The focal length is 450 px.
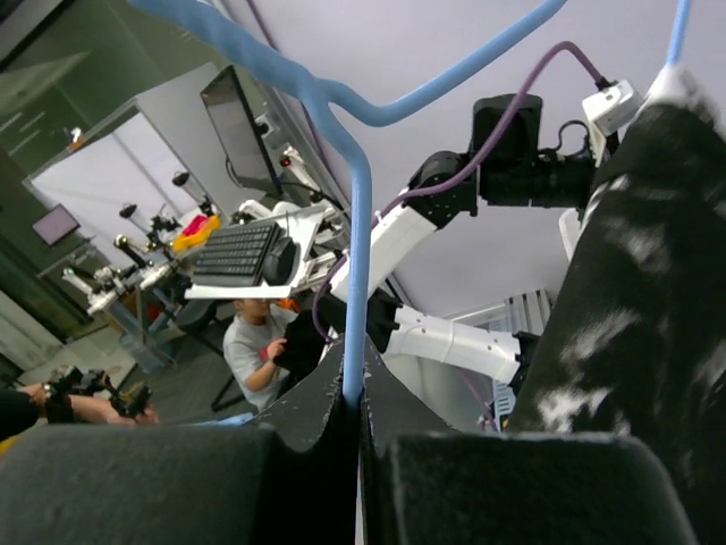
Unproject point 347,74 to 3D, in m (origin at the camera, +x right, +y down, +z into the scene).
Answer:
(-0.027, -0.353, 0.774)

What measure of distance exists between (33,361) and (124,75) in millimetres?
3379

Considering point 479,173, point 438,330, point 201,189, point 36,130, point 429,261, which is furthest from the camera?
point 36,130

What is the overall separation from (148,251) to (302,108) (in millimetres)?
3266

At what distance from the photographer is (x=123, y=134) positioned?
3313mm

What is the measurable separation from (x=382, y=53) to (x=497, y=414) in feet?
2.117

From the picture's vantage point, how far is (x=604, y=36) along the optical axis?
2.221ft

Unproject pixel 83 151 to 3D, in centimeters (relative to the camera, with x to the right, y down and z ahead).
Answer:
(-218.1, -97.2, 343.0)

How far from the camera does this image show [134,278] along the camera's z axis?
3.709 m

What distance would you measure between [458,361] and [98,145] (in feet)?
12.034

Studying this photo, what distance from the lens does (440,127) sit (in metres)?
0.803

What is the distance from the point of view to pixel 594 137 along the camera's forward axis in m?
0.451

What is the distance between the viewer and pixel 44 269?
14.748ft

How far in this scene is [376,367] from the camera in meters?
0.110

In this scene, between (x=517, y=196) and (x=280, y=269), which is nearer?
(x=517, y=196)

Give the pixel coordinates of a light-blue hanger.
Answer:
(359, 261)

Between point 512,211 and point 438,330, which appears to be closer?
point 438,330

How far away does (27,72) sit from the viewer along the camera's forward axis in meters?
3.653
